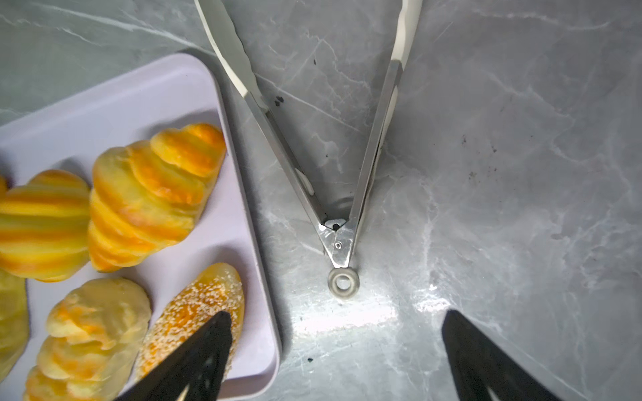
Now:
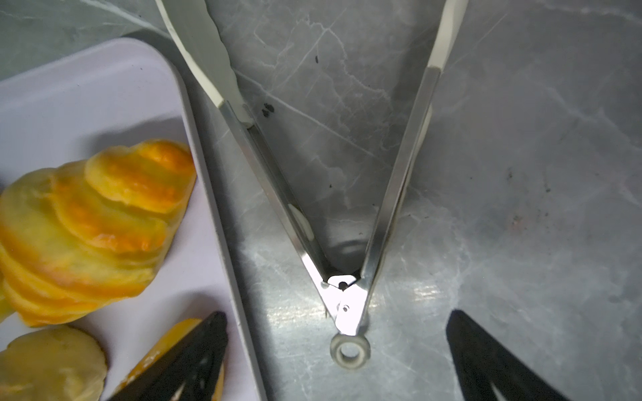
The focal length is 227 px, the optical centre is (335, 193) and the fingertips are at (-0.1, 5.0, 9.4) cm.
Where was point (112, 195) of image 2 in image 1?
[169, 159]
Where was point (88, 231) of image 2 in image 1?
[153, 184]
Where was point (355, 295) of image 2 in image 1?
[346, 234]
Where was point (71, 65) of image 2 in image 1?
[137, 75]
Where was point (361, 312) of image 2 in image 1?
[350, 247]
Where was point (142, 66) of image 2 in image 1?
[187, 73]
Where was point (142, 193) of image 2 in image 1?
[189, 160]
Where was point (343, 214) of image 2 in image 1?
[337, 177]
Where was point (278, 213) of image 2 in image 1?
[287, 172]
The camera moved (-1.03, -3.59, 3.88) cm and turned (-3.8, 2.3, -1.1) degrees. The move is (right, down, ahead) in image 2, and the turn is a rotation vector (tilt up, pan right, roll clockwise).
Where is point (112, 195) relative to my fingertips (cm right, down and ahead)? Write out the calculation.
In image 1: (169, 159)
Lens distortion: small
Corrected for the turn = (169, 159) rotated by (3.8, -2.3, 1.1) degrees = (153, 139)
Shift in y = 139 - 195 = -56 px
Pixels from centre = 139 - 193 = -54 px
Depth = (focal length × move down - pixels from centre × move ahead) / shift = (227 × (-3.59) - (-54) × 3.88) / (-56) = (-814.93 - (-209.52)) / (-56) = -605.41 / (-56) = 10.8 cm
Right of the camera = (x - centre x) × depth / focal length = (112 - 335) × 10.8 / 227 = -10.6 cm
Down from the camera = (y - centre y) × depth / focal length = (195 - 193) × 10.8 / 227 = 0.1 cm
From the fingertips = (right, down, depth) - fingertips = (-10.6, 0.1, 10.8) - (-0.1, 5.0, 9.4) = (-10.5, -4.9, 1.4) cm
Would the fingertips close on that exact spot? no
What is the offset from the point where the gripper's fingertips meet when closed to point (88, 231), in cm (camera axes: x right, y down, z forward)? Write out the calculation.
In image 1: (153, 184)
Lens distortion: small
Corrected for the turn = (153, 184) rotated by (3.8, -2.3, 1.1) degrees = (137, 165)
Shift in y = 165 - 231 = -66 px
Pixels from centre = 165 - 193 = -28 px
Depth = (focal length × move down - pixels from centre × move ahead) / shift = (227 × (-3.59) - (-28) × 3.88) / (-66) = (-814.93 - (-108.64)) / (-66) = -706.29 / (-66) = 10.7 cm
Right of the camera ≈ -11.8 cm
Down from the camera ≈ 1.7 cm
From the fingertips = (right, down, depth) - fingertips = (-11.8, 1.7, 10.7) - (-0.1, 5.0, 9.4) = (-11.7, -3.3, 1.3) cm
Would the fingertips close on that exact spot? no
